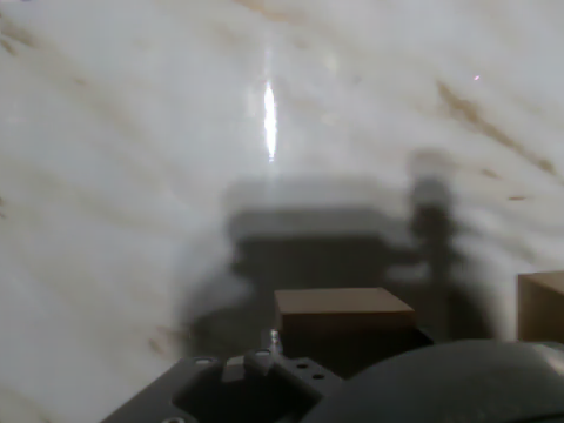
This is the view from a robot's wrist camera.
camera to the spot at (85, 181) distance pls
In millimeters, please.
343 mm or so.
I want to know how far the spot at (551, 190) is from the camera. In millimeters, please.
Roughly 357 mm.
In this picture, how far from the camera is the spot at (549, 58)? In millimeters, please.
Looks like 348 mm.
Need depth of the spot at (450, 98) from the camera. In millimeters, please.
Somewhere near 348 mm.
